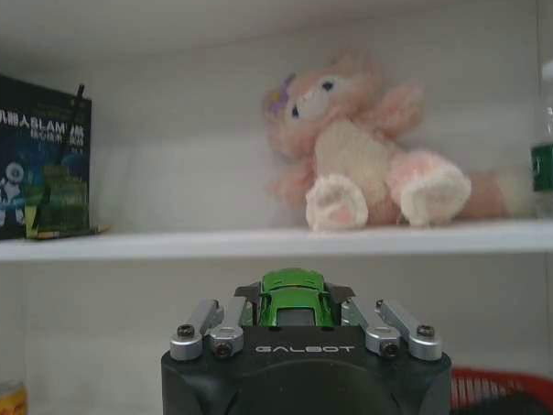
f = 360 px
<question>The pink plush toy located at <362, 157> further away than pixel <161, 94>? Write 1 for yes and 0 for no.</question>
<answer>0</answer>
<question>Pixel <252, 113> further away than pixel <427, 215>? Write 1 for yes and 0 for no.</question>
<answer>1</answer>
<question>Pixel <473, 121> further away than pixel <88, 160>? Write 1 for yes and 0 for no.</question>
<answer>0</answer>
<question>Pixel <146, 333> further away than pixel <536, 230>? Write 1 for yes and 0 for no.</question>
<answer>1</answer>
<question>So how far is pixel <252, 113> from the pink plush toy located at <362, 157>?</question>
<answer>235 mm</answer>
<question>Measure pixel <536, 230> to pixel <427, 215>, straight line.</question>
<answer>98 mm</answer>
